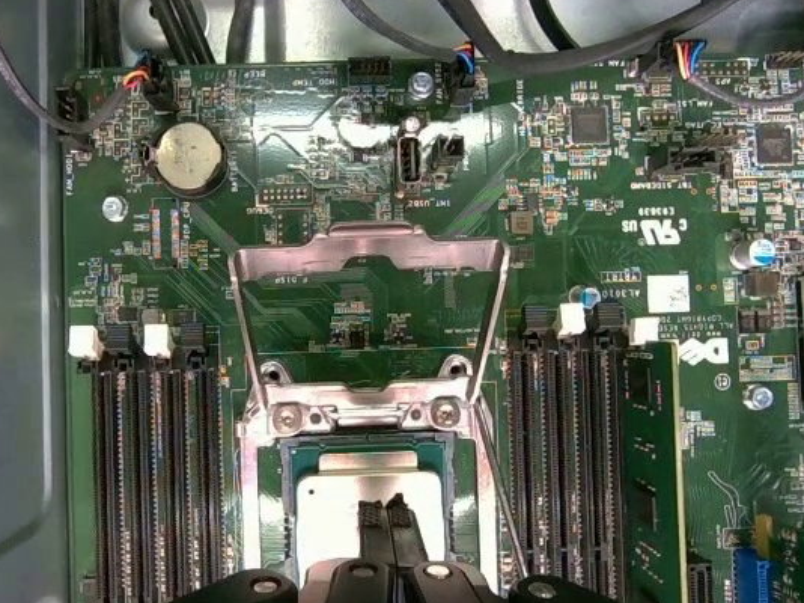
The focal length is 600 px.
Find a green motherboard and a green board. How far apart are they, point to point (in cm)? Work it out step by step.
Green motherboard: pixel (643, 401), depth ~ 16.3 cm
Green board: pixel (583, 216), depth ~ 18.3 cm
Difference across the image ~ 5.5 cm
Depth difference = 18.3 - 16.3 = 2.0 cm
Distance = sqrt(difference across the image**2 + depth difference**2) = sqrt(5.5**2 + 2.0**2) = 5.9 cm
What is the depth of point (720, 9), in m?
0.17
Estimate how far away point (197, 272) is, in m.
0.18
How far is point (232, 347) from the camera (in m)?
0.18
